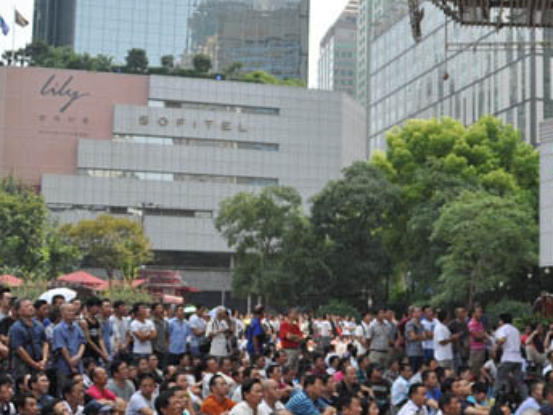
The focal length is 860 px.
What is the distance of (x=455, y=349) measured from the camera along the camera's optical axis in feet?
51.1

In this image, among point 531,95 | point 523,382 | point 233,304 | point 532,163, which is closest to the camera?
point 523,382

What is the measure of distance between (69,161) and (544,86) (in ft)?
122

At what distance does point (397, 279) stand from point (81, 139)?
119 feet

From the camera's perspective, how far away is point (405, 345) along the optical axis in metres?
16.4

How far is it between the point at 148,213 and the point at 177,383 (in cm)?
5845

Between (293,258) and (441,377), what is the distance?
29739 millimetres

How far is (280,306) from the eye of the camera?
140ft

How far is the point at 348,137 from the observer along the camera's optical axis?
74.2m

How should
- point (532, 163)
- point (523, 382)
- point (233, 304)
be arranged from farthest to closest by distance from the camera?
point (233, 304) → point (532, 163) → point (523, 382)

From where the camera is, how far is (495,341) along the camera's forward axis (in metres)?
14.3

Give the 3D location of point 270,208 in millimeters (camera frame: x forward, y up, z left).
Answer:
(44232, -60, 229)

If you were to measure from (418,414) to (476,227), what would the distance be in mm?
20524

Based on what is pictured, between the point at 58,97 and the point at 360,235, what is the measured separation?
38.8m

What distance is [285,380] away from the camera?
549 inches

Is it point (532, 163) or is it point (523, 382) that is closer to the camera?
point (523, 382)

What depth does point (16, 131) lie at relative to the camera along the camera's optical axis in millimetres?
70902

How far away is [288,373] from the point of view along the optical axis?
14.6 m

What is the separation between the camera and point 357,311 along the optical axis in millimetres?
40032

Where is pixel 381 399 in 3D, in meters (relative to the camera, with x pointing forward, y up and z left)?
(13.84, -3.16, -1.73)

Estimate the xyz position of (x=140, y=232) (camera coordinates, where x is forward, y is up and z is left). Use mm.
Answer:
(53737, -1567, 8190)

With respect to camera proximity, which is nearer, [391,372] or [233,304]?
[391,372]

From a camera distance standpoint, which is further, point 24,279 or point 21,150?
point 21,150
